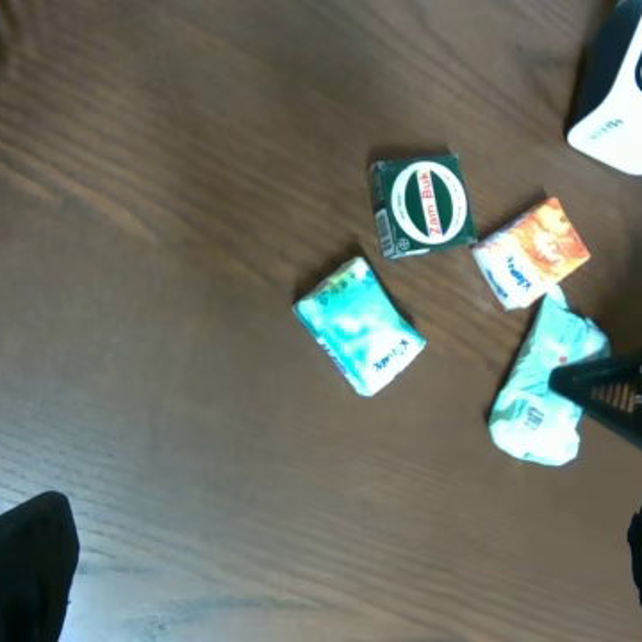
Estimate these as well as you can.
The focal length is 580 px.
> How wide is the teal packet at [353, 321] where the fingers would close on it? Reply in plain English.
Probably around 50 millimetres.
